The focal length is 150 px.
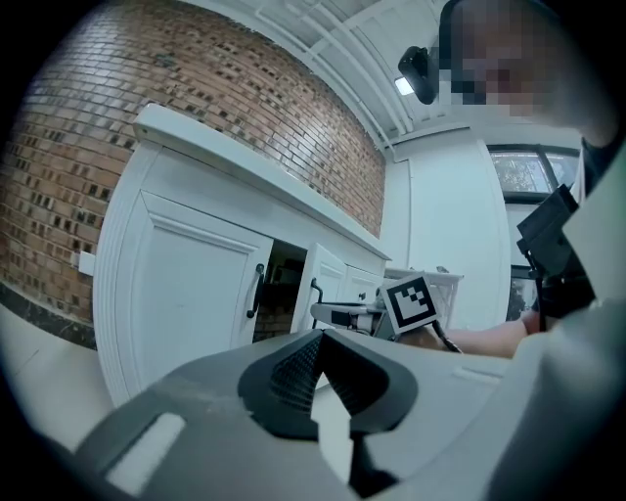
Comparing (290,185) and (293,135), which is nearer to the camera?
(290,185)

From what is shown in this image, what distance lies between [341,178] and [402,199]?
0.885 m

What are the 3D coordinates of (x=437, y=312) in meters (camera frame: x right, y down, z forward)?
(0.156, 0.077, 0.150)

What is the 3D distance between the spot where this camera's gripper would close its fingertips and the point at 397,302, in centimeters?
11.6

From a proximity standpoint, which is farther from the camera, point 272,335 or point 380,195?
point 380,195

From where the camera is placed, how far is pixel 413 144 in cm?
152.7

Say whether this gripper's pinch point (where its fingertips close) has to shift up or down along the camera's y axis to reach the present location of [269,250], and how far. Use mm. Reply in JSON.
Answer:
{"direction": "up", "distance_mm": 60}

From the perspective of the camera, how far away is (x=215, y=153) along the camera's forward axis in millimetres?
206

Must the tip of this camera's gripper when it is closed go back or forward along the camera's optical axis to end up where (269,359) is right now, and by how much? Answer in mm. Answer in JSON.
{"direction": "back", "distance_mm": 48}

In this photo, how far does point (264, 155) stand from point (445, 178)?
1811mm

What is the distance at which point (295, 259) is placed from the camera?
611 mm

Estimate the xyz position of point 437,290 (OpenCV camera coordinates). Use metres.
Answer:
(0.868, 0.267, 0.861)

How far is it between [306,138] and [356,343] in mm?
1229

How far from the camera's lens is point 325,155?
104.3 centimetres

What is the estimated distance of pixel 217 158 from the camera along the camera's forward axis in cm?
21.6

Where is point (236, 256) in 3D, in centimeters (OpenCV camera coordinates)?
(-16.7, 0.9, 28.8)

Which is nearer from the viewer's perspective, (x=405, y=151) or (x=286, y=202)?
(x=286, y=202)

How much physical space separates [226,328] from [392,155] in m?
2.481

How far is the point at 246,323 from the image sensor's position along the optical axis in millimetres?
303

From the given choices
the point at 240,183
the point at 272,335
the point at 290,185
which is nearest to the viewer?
the point at 240,183

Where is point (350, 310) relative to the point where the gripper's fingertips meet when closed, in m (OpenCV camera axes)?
(0.045, 0.036, 0.104)

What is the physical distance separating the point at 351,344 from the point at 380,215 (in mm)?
1806

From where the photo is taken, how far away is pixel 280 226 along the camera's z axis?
35.3 centimetres

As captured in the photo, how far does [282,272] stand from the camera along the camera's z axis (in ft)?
2.541

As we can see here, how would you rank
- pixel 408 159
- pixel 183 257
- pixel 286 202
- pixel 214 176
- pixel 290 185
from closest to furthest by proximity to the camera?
pixel 183 257 < pixel 214 176 < pixel 290 185 < pixel 286 202 < pixel 408 159

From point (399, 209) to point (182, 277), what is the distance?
1.895m

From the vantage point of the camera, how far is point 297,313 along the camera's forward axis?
0.248 metres
